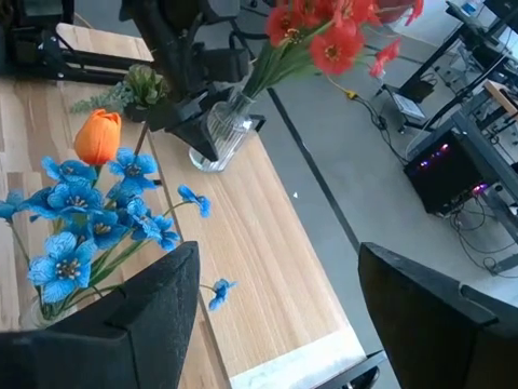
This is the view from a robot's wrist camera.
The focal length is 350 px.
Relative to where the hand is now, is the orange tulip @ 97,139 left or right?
Left!

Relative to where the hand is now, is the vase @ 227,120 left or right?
Left!

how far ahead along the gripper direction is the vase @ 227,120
About 382 millimeters.

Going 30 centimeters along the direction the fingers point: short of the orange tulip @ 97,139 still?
Nope

